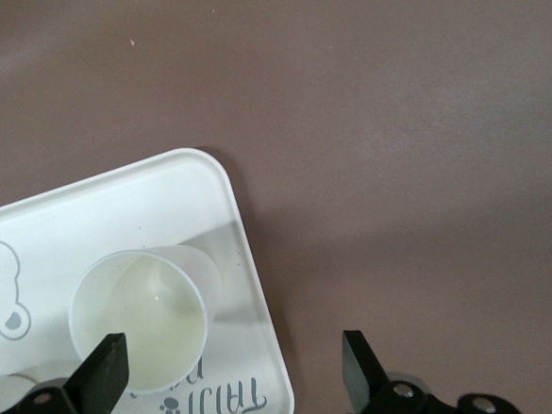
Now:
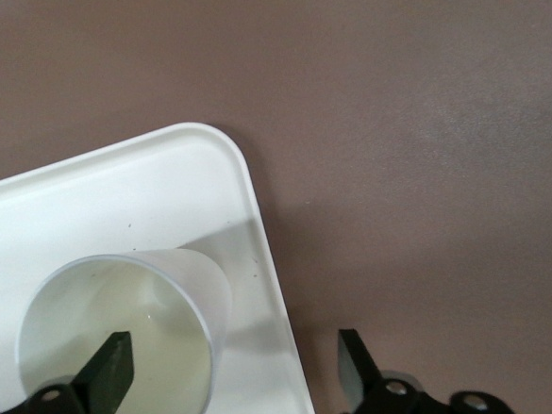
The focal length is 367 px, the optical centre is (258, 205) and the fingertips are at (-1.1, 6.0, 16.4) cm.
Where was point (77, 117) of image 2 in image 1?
[94, 144]
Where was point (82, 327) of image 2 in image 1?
[109, 307]
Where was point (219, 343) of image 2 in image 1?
[211, 317]
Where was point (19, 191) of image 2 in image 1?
[50, 203]
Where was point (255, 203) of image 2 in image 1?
[236, 209]
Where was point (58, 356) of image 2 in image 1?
[93, 329]
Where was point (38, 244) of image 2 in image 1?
[67, 244]
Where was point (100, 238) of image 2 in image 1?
[117, 238]
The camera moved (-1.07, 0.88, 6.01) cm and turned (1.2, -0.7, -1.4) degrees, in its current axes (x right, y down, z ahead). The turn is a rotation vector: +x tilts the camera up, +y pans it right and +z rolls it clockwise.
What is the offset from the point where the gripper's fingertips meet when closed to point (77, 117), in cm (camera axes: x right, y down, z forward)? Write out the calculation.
In image 1: (94, 144)
Lens distortion: small
Without the rotation = (94, 144) rotated by (-1.2, 0.7, 1.4) degrees = (101, 148)
Shift in y = 148 - 117 = 31 px
Pixels from centre = 148 - 205 = -57 px
Depth = (focal length * move down - pixels from centre * move ahead) / shift = (367 * 0.88 - (-57) * 6.01) / 31 = (322.96 - (-342.57)) / 31 = 665.53 / 31 = 21.5 cm
Right of the camera = (x - centre x) * depth / focal length = (77 - 258) * 21.5 / 367 = -10.6 cm
Down from the camera = (y - centre y) * depth / focal length = (117 - 205) * 21.5 / 367 = -5.2 cm
From the fingertips = (right, down, depth) - fingertips = (-10.6, -5.2, 21.5) - (-1.1, 6.0, 16.4) = (-9.5, -11.2, 5.1) cm
If I closed now, would that point be between the fingertips? no
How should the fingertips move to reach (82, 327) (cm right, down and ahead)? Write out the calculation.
In image 1: (109, 307)
Lens distortion: small
Without the rotation = (109, 307) rotated by (-1.2, 0.7, 1.4) degrees = (111, 311)
Shift in x = 111 - 82 = 29 px
Pixels from centre = 111 - 258 = -147 px
Depth = (focal length * move right - pixels from centre * move ahead) / shift = (367 * (-1.07) - (-147) * 6.01) / 29 = (-392.69 - (-883.47)) / 29 = 490.78 / 29 = 16.9 cm
Right of the camera = (x - centre x) * depth / focal length = (82 - 258) * 16.9 / 367 = -8.1 cm
Down from the camera = (y - centre y) * depth / focal length = (327 - 205) * 16.9 / 367 = 5.6 cm
From the fingertips = (right, down, depth) - fingertips = (-8.1, 5.6, 16.9) - (-1.1, 6.0, 16.4) = (-7.0, -0.4, 0.5) cm
If I closed now, would that point be between the fingertips? no
